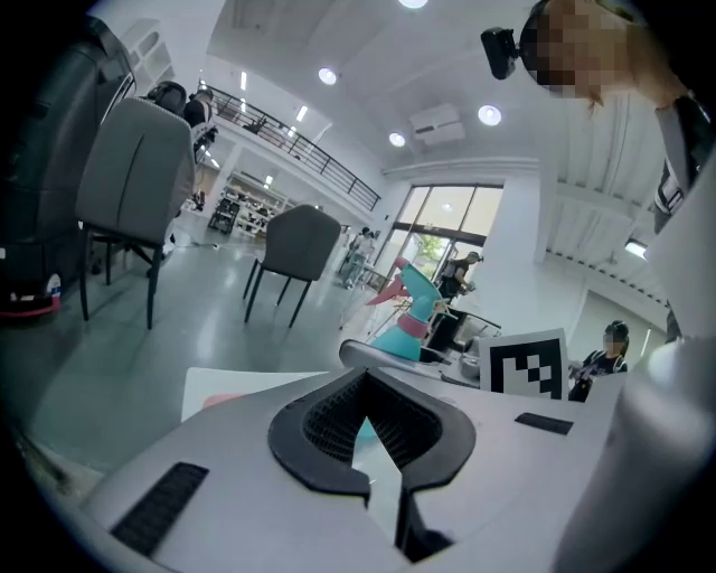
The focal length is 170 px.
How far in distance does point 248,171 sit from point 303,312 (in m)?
6.043

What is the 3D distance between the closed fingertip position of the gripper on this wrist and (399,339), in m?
0.067

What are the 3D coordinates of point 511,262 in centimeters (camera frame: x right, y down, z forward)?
(305.7, -43.7, 283.3)

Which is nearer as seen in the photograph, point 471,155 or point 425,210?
point 471,155

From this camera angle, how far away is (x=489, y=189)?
3.800 meters

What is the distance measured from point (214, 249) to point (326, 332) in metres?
2.028

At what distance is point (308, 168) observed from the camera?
4629 millimetres

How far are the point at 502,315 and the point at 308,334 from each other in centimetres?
347.7

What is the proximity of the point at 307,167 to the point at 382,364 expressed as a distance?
6088 mm

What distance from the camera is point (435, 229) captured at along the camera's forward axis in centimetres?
468.1

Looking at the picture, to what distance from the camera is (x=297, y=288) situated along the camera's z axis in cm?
215.5

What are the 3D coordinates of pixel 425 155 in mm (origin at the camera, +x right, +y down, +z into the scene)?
(2126, -4398, 4796)

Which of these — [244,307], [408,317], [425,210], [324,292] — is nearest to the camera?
[408,317]

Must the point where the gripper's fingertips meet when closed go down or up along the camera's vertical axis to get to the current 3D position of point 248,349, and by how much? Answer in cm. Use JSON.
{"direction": "down", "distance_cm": 29.3}

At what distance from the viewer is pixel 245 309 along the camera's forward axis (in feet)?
3.554

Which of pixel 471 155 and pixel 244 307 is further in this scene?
pixel 471 155

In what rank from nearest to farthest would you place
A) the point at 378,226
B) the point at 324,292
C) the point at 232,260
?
the point at 232,260, the point at 324,292, the point at 378,226

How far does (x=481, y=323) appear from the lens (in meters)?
2.820

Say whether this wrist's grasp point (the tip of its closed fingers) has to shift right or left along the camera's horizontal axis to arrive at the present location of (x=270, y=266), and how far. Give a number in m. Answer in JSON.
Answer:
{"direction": "left", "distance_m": 0.514}

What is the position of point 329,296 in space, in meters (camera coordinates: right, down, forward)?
(-0.517, 0.189, 2.562)

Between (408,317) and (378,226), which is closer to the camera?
(408,317)

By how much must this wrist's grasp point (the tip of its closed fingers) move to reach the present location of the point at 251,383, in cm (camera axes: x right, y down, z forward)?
(-12.5, 5.1, 3.4)

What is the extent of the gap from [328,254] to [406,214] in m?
5.463

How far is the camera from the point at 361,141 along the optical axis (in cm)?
516.7

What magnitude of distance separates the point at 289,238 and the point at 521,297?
3881 millimetres

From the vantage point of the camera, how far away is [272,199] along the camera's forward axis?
502.6cm

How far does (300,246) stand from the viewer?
89.0 cm
